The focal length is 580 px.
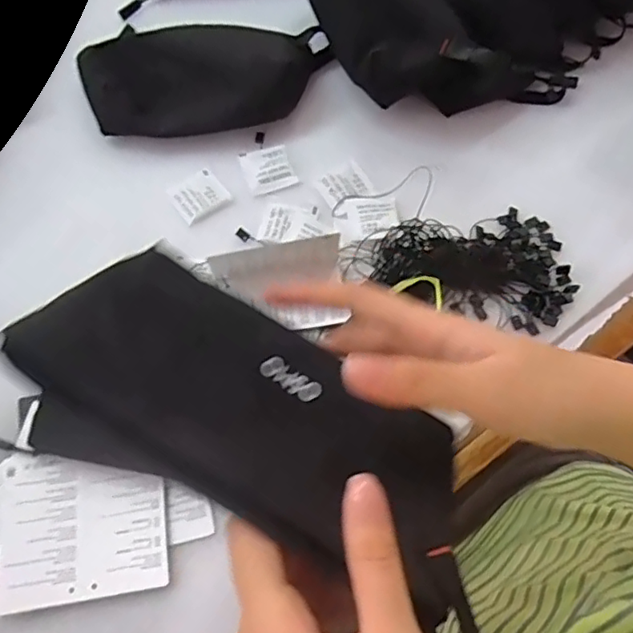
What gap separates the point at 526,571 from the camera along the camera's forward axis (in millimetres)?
330

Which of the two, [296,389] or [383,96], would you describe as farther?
[383,96]

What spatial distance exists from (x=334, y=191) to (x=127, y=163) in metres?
0.167

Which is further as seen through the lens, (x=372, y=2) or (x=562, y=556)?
(x=372, y=2)

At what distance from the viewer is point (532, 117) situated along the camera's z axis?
48.3 cm

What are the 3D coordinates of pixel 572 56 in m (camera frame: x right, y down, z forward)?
(0.225, -0.228, 0.509)

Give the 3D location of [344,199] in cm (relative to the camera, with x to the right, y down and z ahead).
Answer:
(2.2, -9.2, 45.2)

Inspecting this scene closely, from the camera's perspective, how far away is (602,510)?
0.363 m

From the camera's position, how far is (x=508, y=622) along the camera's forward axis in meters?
0.301

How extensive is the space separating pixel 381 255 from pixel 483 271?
0.246 feet

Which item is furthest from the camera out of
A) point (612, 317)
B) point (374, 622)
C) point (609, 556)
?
point (612, 317)

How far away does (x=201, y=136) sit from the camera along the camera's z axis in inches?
18.49

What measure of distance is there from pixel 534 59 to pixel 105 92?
1.161 ft

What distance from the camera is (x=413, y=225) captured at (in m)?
0.431

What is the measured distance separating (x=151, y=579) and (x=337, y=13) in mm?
421

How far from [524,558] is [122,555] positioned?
0.238 metres

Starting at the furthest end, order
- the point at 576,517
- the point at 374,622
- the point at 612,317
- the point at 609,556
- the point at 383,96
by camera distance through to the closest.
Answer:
the point at 383,96
the point at 612,317
the point at 576,517
the point at 609,556
the point at 374,622

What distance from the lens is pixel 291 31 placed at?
1.656 ft

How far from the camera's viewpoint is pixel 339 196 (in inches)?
17.87

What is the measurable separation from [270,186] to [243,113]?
69 millimetres

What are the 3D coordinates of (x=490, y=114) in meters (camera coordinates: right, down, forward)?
(0.148, -0.171, 0.491)

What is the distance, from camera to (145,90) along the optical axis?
476 millimetres

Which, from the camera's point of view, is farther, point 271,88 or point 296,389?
point 271,88
